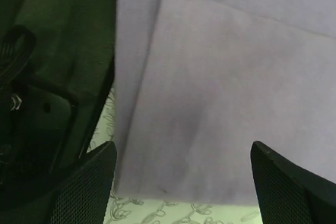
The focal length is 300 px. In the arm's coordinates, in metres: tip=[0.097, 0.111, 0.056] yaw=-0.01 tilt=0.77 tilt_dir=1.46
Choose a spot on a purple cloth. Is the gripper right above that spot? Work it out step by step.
Purple cloth: at (261, 105)
Where the gripper would land: (176, 130)
Error right in the picture: about 0.056 m
Error up in the picture: about 0.016 m
Picture right, in the arm's axes = (cos(yaw), sin(yaw)) = (cos(-0.01), sin(-0.01)) = (1.000, -0.010)
Picture up, in the arm's axes = (-sin(yaw), cos(yaw)) = (0.010, 1.000)
Move = error right * picture right + error up * picture up = 0.056 * (1.000, -0.010) + 0.016 * (0.010, 1.000) = (0.056, 0.015) m
Target = tip + move = (0.097, 0.111) + (0.056, 0.015) = (0.153, 0.126) m
Distance to move = sqrt(0.056^2 + 0.015^2) = 0.058 m
Lined up (within 0.02 m)? 0.058 >= 0.02, so no
